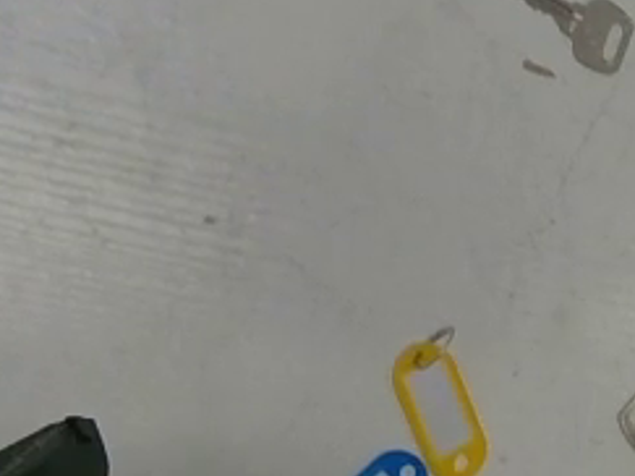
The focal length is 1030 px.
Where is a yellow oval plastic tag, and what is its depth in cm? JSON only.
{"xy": [429, 385], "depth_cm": 33.5}
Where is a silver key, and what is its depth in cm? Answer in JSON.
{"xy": [591, 19], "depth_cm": 35.4}
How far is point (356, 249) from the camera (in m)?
0.32
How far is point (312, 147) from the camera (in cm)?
31.8
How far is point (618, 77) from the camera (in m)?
0.36
